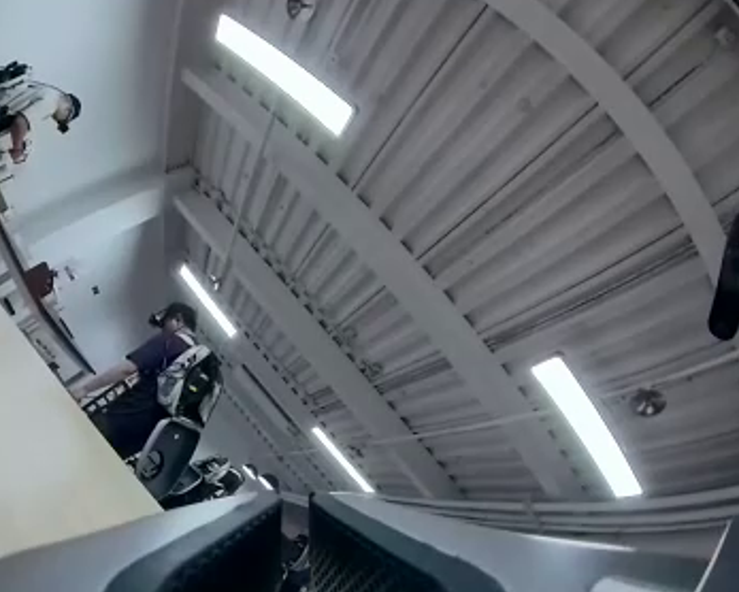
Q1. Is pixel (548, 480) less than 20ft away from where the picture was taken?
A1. yes

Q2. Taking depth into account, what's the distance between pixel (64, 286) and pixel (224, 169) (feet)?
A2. about 8.2ft

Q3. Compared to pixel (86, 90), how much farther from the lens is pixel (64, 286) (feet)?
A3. about 3.3ft

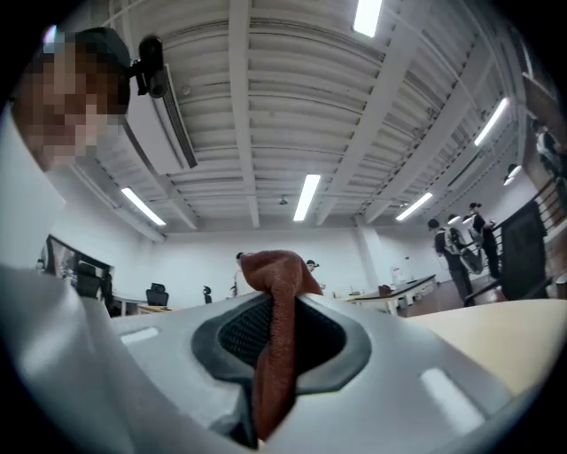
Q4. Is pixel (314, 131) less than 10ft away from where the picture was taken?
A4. yes

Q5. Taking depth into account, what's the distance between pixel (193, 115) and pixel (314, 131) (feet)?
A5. about 5.8ft

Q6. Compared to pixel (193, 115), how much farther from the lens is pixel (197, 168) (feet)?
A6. about 2.6ft

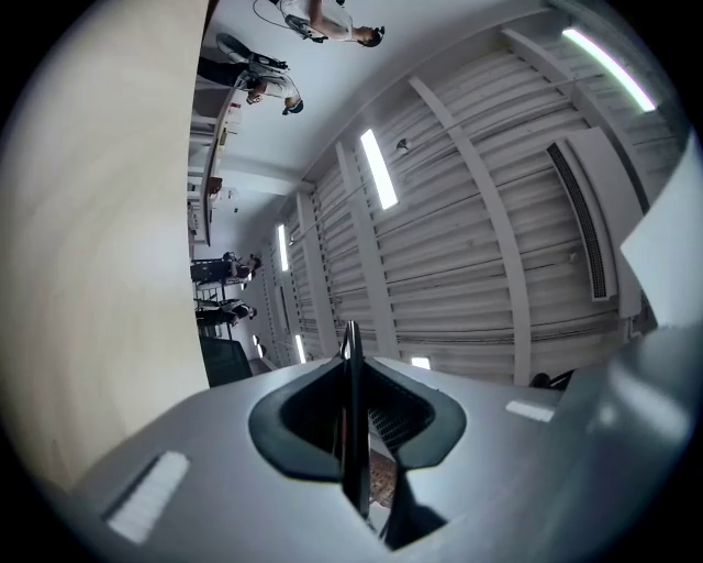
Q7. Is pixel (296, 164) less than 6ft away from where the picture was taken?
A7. no

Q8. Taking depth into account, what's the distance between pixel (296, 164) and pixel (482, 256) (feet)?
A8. about 12.5ft

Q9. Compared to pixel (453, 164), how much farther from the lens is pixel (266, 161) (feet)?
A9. about 3.8ft

